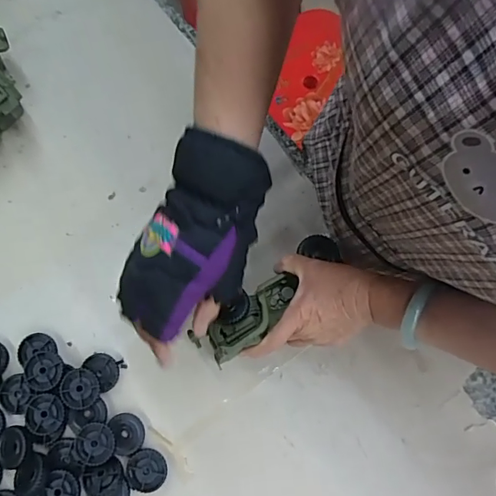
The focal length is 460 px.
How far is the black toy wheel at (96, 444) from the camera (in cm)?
49.6
